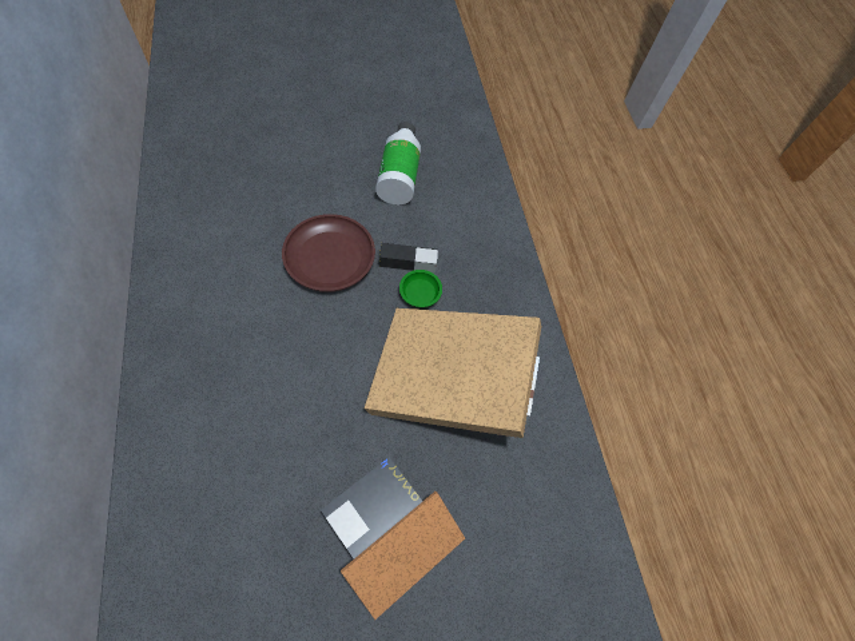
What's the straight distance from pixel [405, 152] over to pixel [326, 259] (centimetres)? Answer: 20.6cm.
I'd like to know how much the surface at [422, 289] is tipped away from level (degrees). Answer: 0 deg.
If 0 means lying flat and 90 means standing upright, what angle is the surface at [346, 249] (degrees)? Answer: 0 deg.
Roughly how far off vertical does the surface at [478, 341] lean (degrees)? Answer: 69 deg.
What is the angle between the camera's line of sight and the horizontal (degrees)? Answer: 63 deg.
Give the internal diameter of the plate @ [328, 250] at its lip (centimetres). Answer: 12.5cm.
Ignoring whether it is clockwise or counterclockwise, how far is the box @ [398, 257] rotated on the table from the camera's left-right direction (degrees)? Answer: 5 deg.
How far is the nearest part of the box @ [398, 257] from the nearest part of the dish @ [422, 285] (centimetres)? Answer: 0.6cm.
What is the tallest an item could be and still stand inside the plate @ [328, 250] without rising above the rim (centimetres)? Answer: 1.5cm.
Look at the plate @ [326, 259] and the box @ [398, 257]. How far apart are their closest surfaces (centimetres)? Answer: 0.7cm.
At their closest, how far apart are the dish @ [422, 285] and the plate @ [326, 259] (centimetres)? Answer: 4.7cm.
